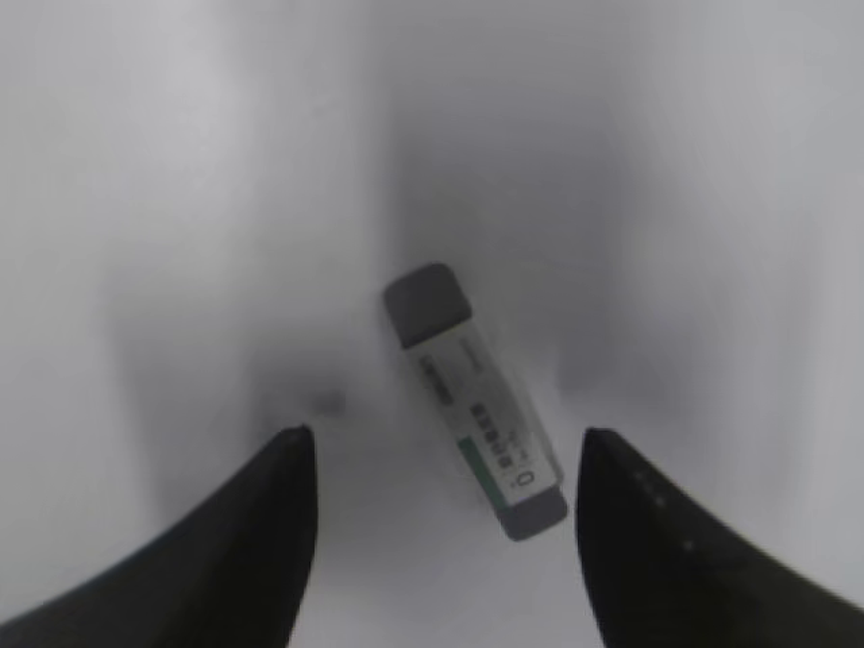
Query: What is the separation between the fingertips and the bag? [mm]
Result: Can't see any bag
Query: What left-right shift would put the TCP in line with the eraser located at column 474, row 400? [mm]
Result: Right: 6 mm
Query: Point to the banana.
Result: Not in the image
